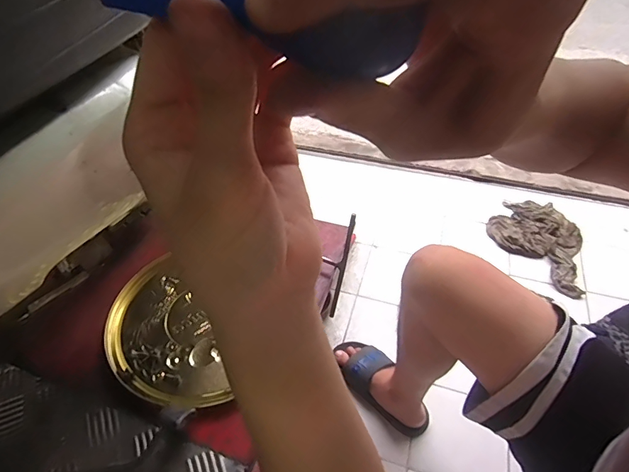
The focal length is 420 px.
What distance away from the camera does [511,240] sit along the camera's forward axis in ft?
4.036

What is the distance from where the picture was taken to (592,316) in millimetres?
1069

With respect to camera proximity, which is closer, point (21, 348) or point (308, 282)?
point (308, 282)

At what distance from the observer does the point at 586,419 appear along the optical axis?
560 mm

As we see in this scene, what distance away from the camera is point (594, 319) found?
1.066m

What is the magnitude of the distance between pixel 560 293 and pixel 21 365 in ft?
3.881

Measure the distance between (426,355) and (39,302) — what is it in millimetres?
509

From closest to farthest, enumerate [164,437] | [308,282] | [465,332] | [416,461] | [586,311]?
1. [308,282]
2. [164,437]
3. [465,332]
4. [416,461]
5. [586,311]

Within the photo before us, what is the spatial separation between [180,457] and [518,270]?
3.428 ft

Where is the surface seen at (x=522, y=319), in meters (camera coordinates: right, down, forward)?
(0.253, 0.101, 0.515)

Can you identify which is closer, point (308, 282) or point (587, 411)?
point (308, 282)

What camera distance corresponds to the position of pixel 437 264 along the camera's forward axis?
1.820 ft

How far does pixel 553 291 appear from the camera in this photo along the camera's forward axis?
1.124 meters

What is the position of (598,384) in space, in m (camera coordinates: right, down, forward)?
(0.367, 0.192, 0.551)

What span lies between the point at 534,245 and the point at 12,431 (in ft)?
4.078

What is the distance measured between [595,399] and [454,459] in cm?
38.5

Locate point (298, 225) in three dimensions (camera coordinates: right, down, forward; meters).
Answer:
(-0.007, -0.005, 0.185)

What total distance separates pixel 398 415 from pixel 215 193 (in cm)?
84.5

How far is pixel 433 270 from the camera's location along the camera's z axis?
55.1cm

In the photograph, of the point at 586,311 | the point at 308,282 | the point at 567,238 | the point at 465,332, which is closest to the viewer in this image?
the point at 308,282

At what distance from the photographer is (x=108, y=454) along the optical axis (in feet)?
1.460

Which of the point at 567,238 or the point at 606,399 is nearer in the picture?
the point at 606,399

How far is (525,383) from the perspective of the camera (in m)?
0.519
